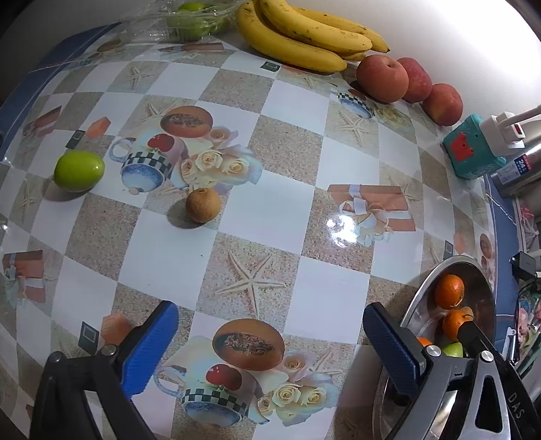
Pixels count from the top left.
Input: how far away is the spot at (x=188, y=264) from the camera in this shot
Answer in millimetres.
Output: approximately 154 mm
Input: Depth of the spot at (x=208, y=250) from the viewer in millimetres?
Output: approximately 160 mm
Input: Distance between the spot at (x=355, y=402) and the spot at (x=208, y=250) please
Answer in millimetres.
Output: approximately 188 mm
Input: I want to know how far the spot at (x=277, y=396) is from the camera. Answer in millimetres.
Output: approximately 133 mm
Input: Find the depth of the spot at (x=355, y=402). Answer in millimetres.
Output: approximately 139 mm
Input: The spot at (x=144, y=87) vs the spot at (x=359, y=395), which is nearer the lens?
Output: the spot at (x=359, y=395)
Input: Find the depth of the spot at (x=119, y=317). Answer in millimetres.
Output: approximately 130 mm
